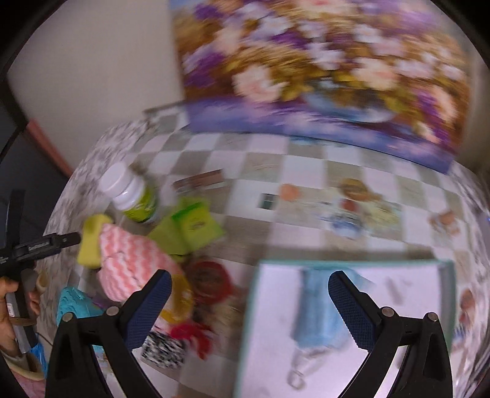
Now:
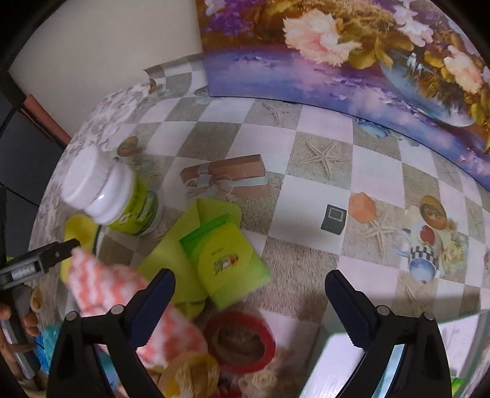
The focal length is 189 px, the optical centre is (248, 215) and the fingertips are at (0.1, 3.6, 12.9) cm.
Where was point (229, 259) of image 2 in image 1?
[200, 223]
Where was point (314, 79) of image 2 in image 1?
[258, 114]
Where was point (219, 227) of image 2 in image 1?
[195, 208]
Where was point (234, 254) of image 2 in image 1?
[203, 221]
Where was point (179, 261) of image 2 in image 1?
[171, 232]
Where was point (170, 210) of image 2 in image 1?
[166, 207]
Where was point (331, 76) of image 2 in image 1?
[270, 110]
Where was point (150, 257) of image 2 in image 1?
[152, 231]
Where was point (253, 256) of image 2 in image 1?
[215, 223]
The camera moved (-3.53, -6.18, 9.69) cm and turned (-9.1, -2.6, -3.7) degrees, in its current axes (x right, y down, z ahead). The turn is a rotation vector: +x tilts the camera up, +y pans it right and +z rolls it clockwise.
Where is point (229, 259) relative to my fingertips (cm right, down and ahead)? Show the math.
In image 1: (200, 223)
Lens distortion: small
With the camera's turn undone = (200, 223) rotated by (9.1, 2.6, 3.7) degrees = (209, 190)
Shift in y = 190 - 259 = -69 px
Pixels from centre = 190 - 215 = -25 px
Depth = (focal length * move down - pixels from centre * move ahead) / shift = (189 * (-6.18) - (-25) * 9.69) / (-69) = (-1168.02 - (-242.25)) / (-69) = -925.77 / (-69) = 13.4 cm
Right of the camera = (x - centre x) * depth / focal length = (229 - 248) * 13.4 / 189 = -1.3 cm
Down from the camera = (y - centre y) * depth / focal length = (259 - 215) * 13.4 / 189 = 3.1 cm
From the fingertips = (right, down, depth) - fingertips = (-1.3, 3.1, 13.4) - (0.1, 3.6, 12.9) = (-1.4, -0.5, 0.5) cm
Would closing now pinch that exact spot? maybe
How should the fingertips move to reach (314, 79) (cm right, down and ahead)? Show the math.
In image 1: (258, 114)
Lens distortion: too large to triangulate
Depth ≈ 17.2 cm
Right of the camera ≈ 8.0 cm
Down from the camera ≈ -16.4 cm
From the fingertips = (right, down, depth) - fingertips = (8.0, -16.4, 17.2) - (0.1, 3.6, 12.9) = (7.9, -20.0, 4.3) cm
Would closing now pinch that exact spot? no
